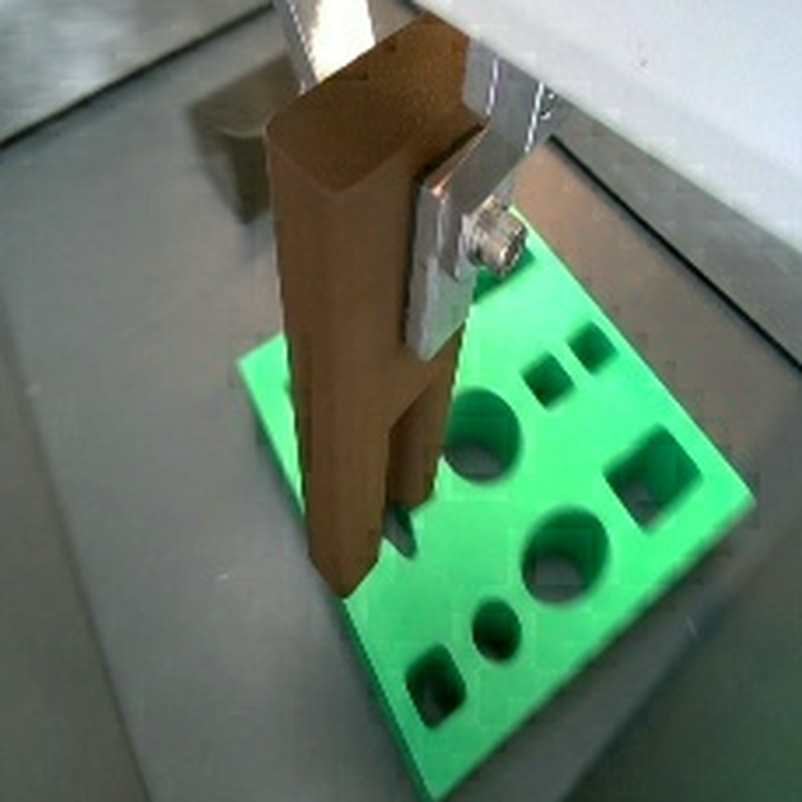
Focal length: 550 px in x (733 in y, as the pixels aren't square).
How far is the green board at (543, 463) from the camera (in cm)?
31.5
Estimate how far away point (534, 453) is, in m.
0.333
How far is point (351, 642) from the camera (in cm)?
33.7
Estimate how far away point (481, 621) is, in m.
0.306
